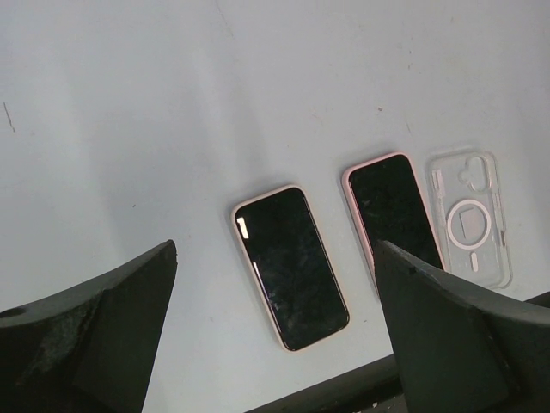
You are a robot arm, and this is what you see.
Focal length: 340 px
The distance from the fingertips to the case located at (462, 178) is thirty centimetres.
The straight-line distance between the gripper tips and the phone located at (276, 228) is sixteen centimetres.
